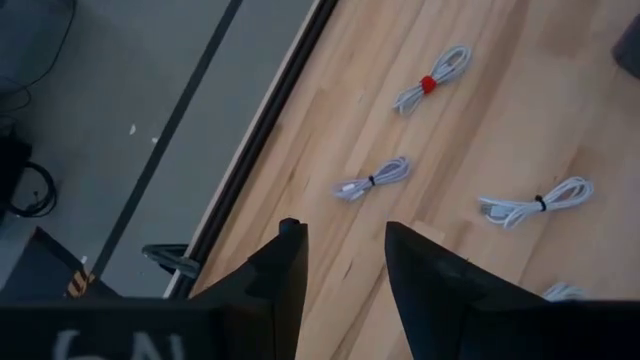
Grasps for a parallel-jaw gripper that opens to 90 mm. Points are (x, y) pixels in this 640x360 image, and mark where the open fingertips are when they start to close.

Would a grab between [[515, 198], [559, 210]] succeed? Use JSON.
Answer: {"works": false, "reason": "too_narrow"}

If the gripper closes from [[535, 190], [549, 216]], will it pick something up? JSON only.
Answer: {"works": true}

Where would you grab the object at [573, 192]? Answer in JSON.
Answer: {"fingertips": [[532, 187], [544, 220]]}

